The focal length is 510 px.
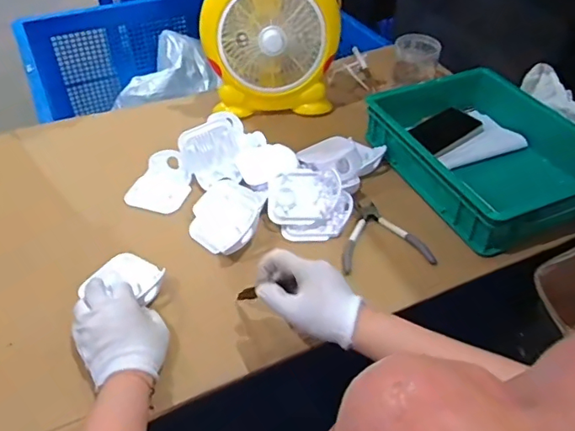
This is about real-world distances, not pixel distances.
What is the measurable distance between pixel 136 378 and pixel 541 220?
0.55m

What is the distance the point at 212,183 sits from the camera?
2.630 feet

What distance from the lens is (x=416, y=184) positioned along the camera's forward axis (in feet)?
2.62

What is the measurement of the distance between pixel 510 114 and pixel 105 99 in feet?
3.62

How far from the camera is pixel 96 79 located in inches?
56.92

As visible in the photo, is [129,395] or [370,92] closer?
[129,395]

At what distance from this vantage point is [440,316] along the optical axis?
40.76 inches

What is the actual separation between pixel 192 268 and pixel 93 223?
169 mm

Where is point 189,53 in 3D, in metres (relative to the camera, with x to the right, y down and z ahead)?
(-0.244, -0.406, 1.281)

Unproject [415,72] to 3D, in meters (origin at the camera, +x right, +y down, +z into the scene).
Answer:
(0.258, -0.287, 1.031)

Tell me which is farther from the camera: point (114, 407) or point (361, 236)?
point (361, 236)

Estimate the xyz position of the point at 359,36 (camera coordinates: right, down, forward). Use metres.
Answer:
(0.174, -0.429, 1.227)

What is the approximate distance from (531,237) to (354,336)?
13.54 inches

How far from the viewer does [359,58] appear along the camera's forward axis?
1.05 meters

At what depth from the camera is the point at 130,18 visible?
1403mm

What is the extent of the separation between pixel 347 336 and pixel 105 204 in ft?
1.45

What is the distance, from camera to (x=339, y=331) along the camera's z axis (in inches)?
19.89

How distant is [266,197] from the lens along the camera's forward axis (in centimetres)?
74.8

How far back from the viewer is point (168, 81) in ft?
4.07

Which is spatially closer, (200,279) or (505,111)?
(200,279)

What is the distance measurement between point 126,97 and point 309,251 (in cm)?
74.4

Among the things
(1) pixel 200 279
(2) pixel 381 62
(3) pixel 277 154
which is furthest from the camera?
(2) pixel 381 62

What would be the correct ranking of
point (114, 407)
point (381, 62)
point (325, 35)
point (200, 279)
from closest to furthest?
point (114, 407) → point (200, 279) → point (325, 35) → point (381, 62)
